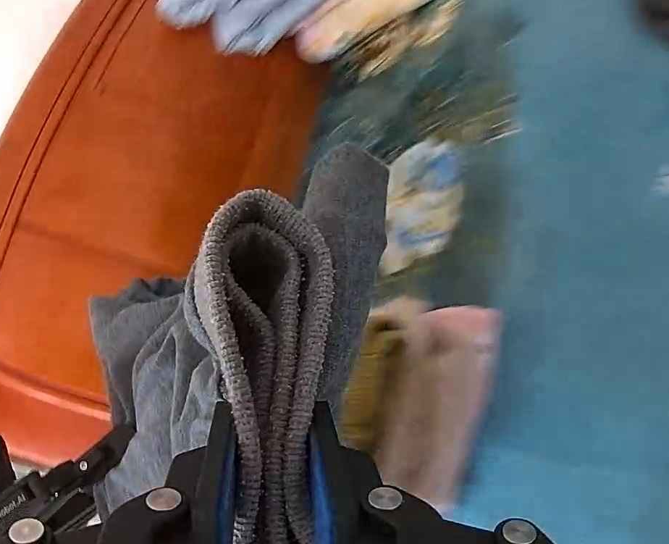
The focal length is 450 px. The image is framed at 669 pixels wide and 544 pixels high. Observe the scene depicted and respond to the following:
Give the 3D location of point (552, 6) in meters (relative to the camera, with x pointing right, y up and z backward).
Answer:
(0.295, 0.342, -0.450)

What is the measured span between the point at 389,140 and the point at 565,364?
1.510 ft

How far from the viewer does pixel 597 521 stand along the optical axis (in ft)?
0.794

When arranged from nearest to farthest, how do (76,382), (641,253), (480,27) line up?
1. (641,253)
2. (480,27)
3. (76,382)

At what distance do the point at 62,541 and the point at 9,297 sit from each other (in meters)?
0.770

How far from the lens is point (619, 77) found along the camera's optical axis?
0.353 metres

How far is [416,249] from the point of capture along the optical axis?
1.784ft

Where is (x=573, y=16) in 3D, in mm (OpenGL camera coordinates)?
(301, 307, -416)

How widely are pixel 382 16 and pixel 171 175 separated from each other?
0.511 metres

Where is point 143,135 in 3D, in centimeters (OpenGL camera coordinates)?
(-34.9, 26.2, -75.3)

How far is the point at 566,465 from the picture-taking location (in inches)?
11.27

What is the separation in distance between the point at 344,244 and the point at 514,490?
28.7cm

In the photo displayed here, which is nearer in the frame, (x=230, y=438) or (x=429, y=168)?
(x=230, y=438)

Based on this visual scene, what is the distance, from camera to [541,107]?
43.7 cm

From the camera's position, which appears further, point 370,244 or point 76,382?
point 76,382

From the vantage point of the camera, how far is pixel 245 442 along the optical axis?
0.348ft

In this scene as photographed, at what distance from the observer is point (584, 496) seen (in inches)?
10.26

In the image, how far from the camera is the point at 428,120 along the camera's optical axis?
23.98 inches

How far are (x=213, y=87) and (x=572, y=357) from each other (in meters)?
0.792

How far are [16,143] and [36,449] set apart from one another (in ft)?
1.916

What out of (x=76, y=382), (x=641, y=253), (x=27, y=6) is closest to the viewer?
(x=641, y=253)

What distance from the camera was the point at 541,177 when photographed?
0.414 meters

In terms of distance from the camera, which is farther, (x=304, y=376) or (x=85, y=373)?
(x=85, y=373)
